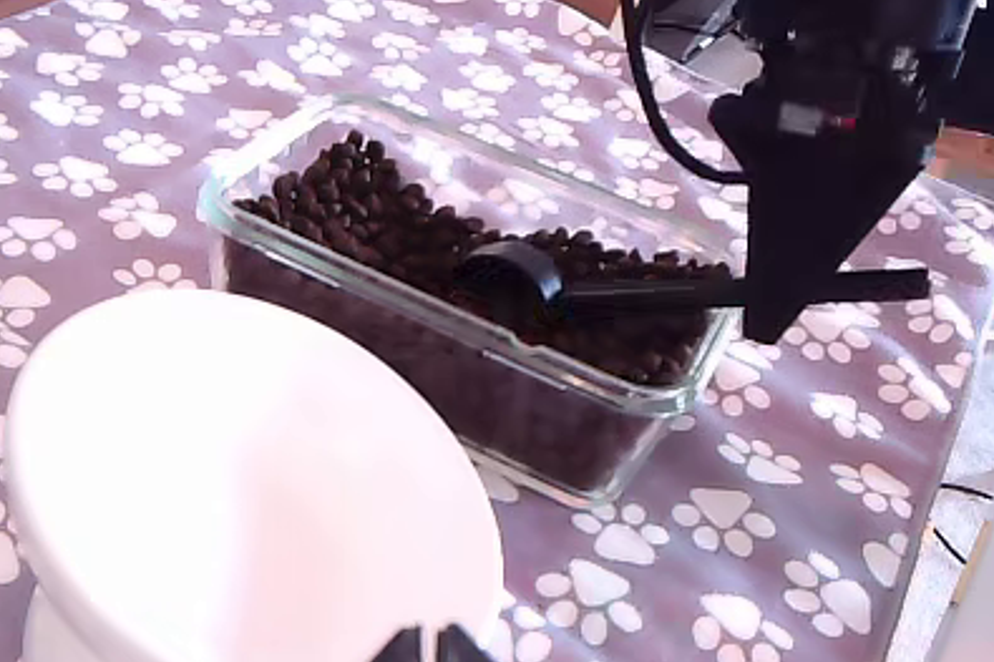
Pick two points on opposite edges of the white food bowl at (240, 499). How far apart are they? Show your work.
Actual size ≈ 12.5 cm
Edge pixels: (25, 644), (408, 388)
Apparent size = √((408 - 25)² + (644 - 388)²) = 461 px
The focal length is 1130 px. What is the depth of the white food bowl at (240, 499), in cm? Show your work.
Distance = focal length · actual size / apparent size = 1130 · 12.5 / 461 = 30.6 cm
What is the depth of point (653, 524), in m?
0.398
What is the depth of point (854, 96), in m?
0.315
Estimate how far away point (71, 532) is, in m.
0.239
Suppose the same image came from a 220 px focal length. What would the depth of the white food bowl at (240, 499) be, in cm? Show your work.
Distance = focal length · actual size / apparent size = 220 · 12.5 / 461 = 6.0 cm
